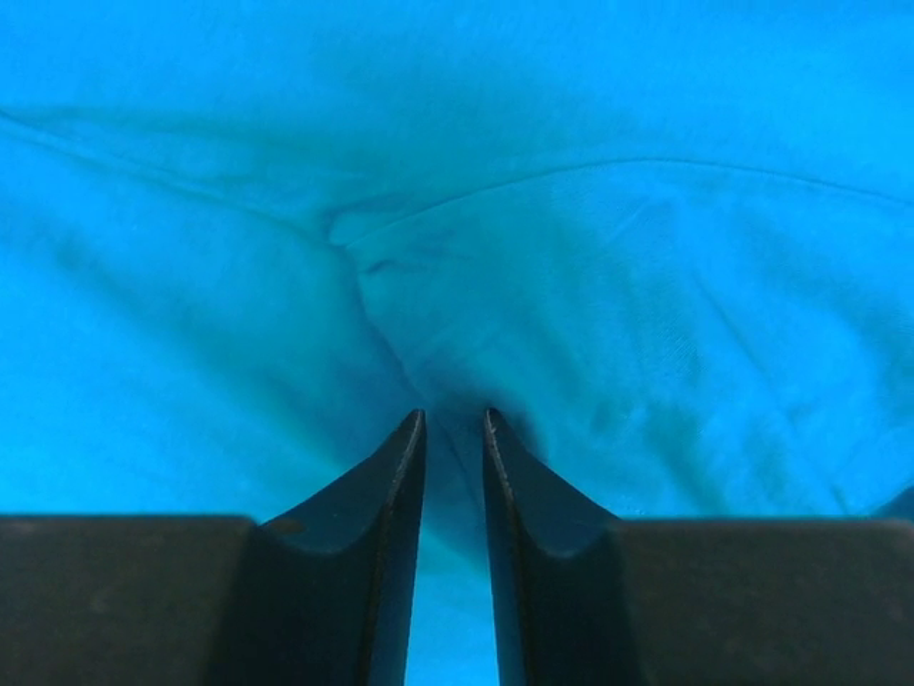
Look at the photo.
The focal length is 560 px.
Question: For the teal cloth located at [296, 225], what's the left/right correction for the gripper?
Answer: 3.8 cm left.

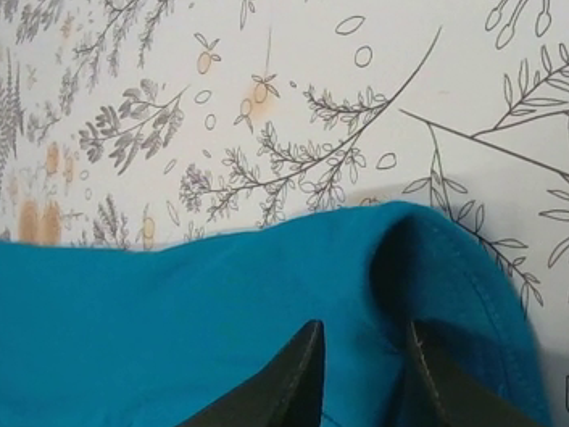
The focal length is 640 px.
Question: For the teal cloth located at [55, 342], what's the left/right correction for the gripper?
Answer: 17.0 cm left.

